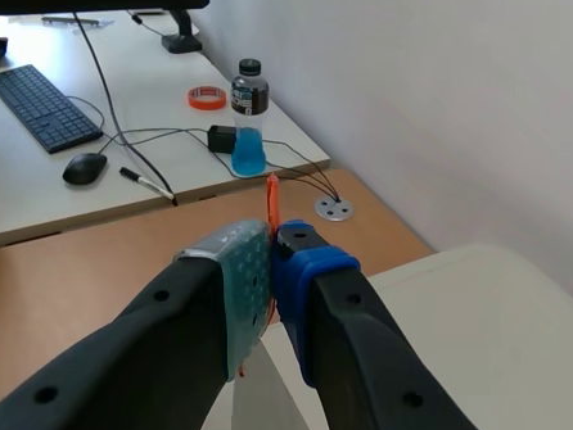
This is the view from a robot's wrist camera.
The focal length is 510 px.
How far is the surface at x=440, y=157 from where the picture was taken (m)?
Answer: ~0.816 meters.
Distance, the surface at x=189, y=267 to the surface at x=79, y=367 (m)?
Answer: ~0.033 meters.
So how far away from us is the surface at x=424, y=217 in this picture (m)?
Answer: ~0.890 meters.
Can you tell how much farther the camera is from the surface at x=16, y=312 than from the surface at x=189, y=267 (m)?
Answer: ~0.635 meters.
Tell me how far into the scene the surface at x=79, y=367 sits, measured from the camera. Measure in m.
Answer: ~0.071 meters.
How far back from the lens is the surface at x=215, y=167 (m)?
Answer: ~1.034 meters.
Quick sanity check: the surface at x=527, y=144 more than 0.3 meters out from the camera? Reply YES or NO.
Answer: YES.
